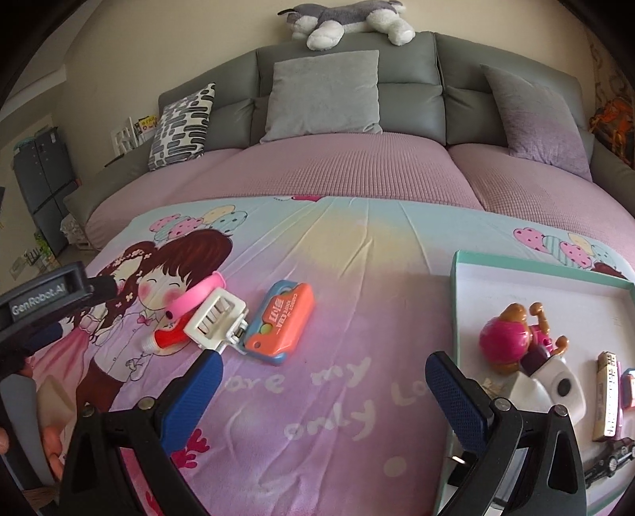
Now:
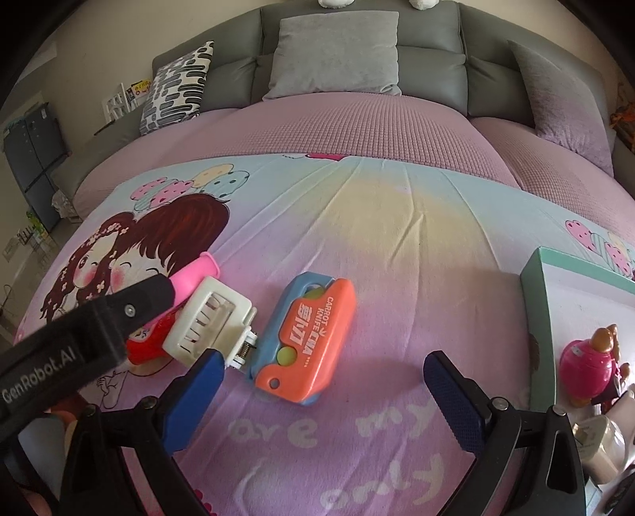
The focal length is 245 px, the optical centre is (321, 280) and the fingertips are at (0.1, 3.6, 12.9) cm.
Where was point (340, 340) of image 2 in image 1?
[301, 320]
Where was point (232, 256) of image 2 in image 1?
[234, 273]
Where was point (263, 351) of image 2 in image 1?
[251, 327]
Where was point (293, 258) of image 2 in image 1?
[275, 274]
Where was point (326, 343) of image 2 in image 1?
[291, 320]
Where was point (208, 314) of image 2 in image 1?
[216, 314]
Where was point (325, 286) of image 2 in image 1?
[293, 288]
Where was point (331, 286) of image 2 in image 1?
[296, 287]
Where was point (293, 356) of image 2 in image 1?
[270, 328]
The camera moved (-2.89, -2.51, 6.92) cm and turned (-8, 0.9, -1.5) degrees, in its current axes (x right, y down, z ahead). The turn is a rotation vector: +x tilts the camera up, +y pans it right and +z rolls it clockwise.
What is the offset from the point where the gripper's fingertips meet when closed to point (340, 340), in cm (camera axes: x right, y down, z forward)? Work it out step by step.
Match in image 1: (301, 320)
Lens distortion: small
Corrected for the turn = (301, 320) rotated by (8, -0.9, 1.5) degrees = (297, 285)
Shift in y = 285 - 340 = -55 px
Pixels from centre = 285 - 280 = 5 px
Depth = (focal length * move down - pixels from centre * move ahead) / shift = (245 * (-2.51) - 5 * 6.92) / (-55) = (-614.95 - 34.6) / (-55) = -649.55 / (-55) = 11.8 cm
Right of the camera = (x - centre x) * depth / focal length = (340 - 321) * 11.8 / 245 = 0.9 cm
Down from the camera = (y - centre y) * depth / focal length = (340 - 280) * 11.8 / 245 = 2.9 cm
Offset = (right, down, depth) - fingertips = (0.9, 2.9, 11.8) - (0.1, 3.6, 12.9) = (0.8, -0.7, -1.1) cm
Would closing now pinch that exact spot? yes
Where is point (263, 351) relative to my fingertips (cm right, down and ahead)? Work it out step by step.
Match in image 1: (251, 327)
Lens distortion: small
Corrected for the turn = (251, 327) rotated by (8, -0.9, 1.5) degrees = (247, 291)
Shift in y = 291 - 351 = -60 px
Pixels from centre = 291 - 280 = 11 px
Depth = (focal length * move down - pixels from centre * move ahead) / shift = (245 * (-2.51) - 11 * 6.92) / (-60) = (-614.95 - 76.12) / (-60) = -691.07 / (-60) = 11.5 cm
Right of the camera ≈ -2.9 cm
Down from the camera ≈ 3.5 cm
Offset = (right, down, depth) - fingertips = (-2.9, 3.5, 11.5) - (0.1, 3.6, 12.9) = (-3.0, -0.1, -1.4) cm
Would closing now pinch that exact spot? maybe
